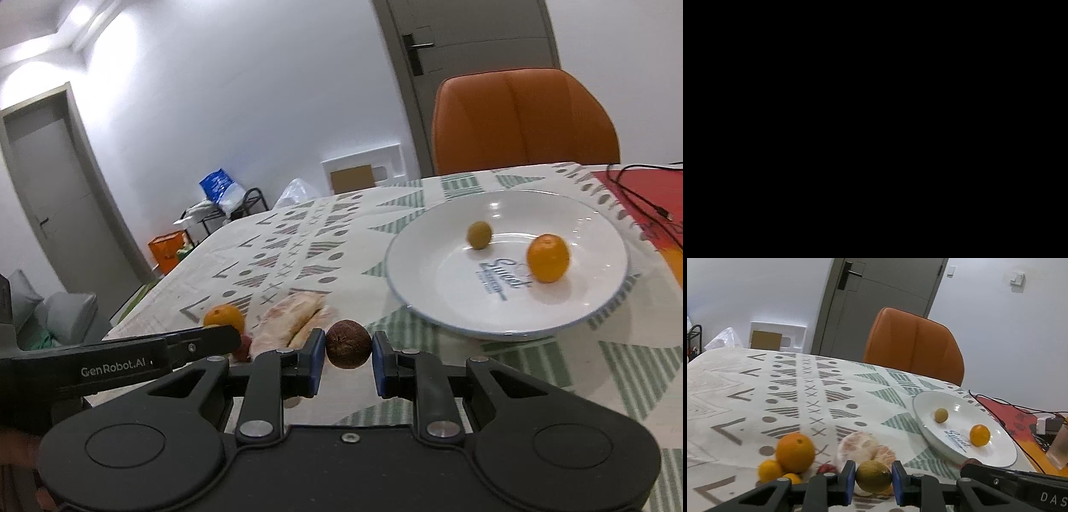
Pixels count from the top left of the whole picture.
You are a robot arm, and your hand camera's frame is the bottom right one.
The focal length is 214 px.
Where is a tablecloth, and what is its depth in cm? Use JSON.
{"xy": [734, 402], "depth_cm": 25.1}
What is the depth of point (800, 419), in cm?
26.4
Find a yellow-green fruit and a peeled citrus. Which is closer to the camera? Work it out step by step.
Yellow-green fruit: at (873, 476), depth ≈ 12.8 cm
Peeled citrus: at (865, 447), depth ≈ 24.2 cm
Depths: 12.8 < 24.2
Answer: yellow-green fruit
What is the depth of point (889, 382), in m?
0.460
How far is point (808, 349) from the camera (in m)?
1.583
